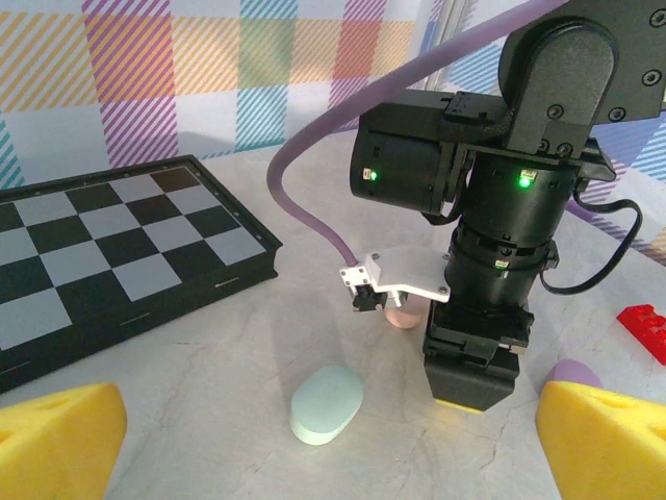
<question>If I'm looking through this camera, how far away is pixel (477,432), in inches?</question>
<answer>12.4 inches.</answer>
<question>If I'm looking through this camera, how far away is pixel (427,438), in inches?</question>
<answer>12.0 inches.</answer>
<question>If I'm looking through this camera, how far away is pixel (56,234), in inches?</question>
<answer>13.2 inches.</answer>
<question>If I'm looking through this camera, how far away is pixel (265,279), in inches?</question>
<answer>15.7 inches.</answer>
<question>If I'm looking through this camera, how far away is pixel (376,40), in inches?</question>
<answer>26.4 inches.</answer>
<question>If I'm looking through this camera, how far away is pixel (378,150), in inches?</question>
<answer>9.5 inches.</answer>
